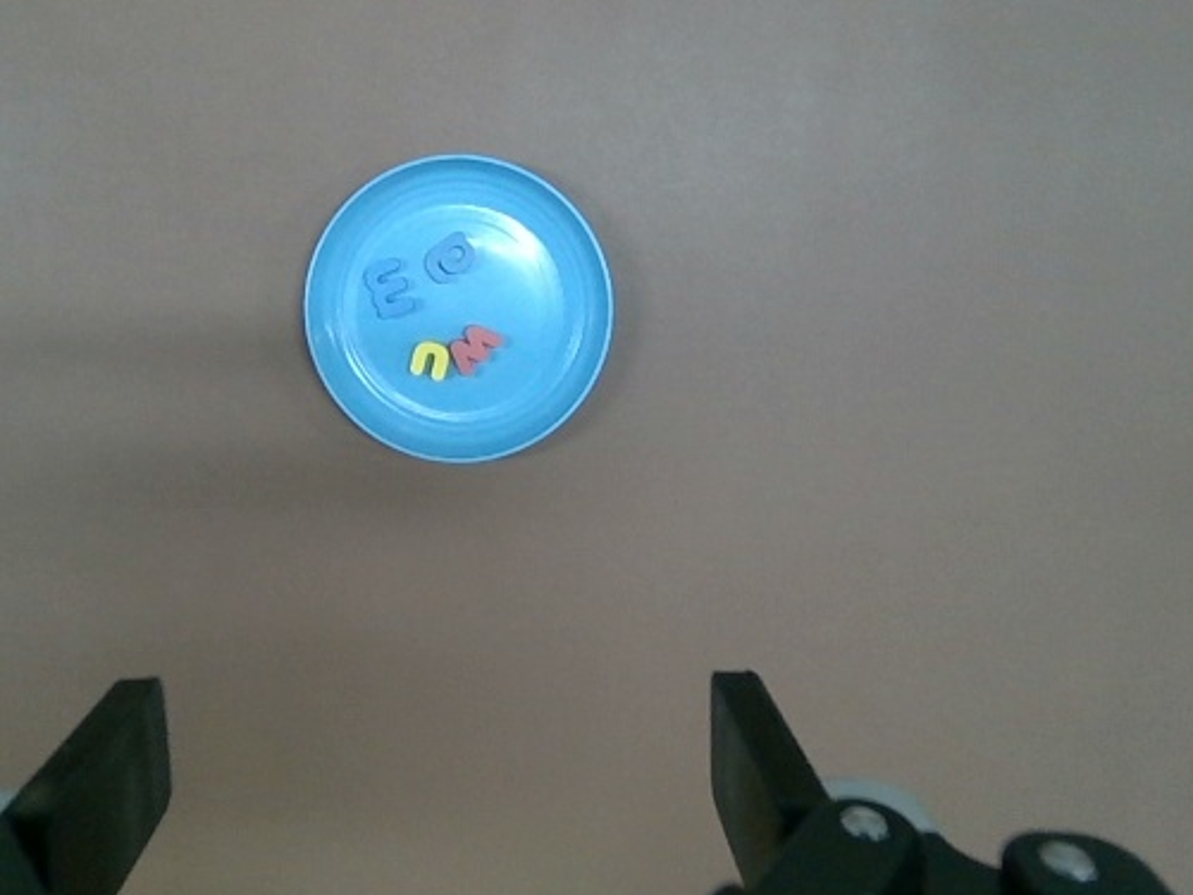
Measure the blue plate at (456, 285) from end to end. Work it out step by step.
Real span ~ 19.6 cm
Opposite edges: (306, 309), (612, 309)
Span in the image = 612 - 306 = 306 px
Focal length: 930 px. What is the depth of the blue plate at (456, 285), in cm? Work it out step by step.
Depth = focal length * real span / span in the image = 930 * 19.6 / 306 = 59.6 cm
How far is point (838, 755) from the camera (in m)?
0.648
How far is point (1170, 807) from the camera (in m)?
0.649
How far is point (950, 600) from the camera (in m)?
0.632
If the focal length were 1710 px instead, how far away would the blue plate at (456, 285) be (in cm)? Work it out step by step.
Depth = focal length * real span / span in the image = 1710 * 19.6 / 306 = 109.5 cm
